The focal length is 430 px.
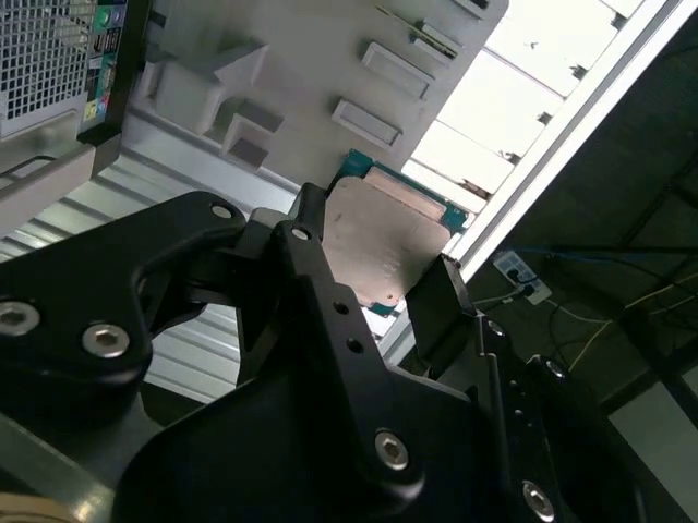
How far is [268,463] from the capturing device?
2.43 inches

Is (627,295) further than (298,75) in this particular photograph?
Yes

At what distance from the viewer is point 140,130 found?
0.376 meters

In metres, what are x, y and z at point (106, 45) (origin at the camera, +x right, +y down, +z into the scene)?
(-0.174, -0.154, 0.309)

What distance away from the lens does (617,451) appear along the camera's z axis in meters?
0.091

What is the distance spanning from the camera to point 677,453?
4.738ft

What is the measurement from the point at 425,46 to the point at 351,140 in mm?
95

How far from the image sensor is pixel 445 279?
144 millimetres

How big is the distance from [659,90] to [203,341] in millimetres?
1236

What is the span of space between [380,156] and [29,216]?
261 millimetres

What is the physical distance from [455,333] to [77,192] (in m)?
0.415

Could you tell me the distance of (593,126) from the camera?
353 millimetres

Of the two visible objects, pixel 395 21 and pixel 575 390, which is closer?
pixel 575 390

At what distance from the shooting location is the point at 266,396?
0.072 meters

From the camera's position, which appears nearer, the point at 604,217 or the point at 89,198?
the point at 89,198

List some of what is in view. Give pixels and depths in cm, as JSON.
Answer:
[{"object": "grey plastic tray", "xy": [317, 65], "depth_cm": 33.6}, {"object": "cpu", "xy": [382, 233], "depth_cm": 14.7}]

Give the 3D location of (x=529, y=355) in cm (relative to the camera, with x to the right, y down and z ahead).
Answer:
(66.4, 35.6, 156.9)

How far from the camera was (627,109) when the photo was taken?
110.9 cm
